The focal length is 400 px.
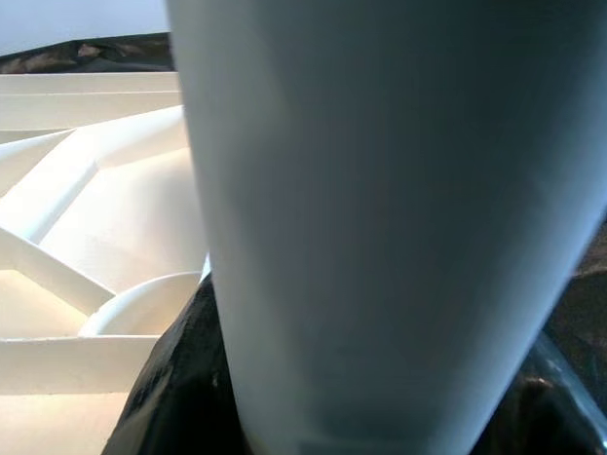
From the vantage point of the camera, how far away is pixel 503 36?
0.123 ft

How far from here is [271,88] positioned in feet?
0.141

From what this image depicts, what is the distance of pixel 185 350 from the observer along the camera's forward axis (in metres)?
0.061

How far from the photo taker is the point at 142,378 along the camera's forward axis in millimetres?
62

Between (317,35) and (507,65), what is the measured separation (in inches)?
0.75

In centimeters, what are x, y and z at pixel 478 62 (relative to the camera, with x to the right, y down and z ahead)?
(1.7, -1.6, 3.8)

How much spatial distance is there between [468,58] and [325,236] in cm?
2.4

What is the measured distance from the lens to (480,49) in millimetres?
38

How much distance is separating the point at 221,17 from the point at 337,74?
0.015m

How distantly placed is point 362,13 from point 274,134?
0.051 ft

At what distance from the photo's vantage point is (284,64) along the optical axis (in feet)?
0.136

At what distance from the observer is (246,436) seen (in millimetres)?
63

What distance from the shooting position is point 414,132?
0.134 ft

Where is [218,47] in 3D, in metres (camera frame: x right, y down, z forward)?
(-0.010, -0.021, 0.045)

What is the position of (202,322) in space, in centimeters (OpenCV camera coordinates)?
(-1.6, 1.5, 6.4)

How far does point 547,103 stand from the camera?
0.135ft
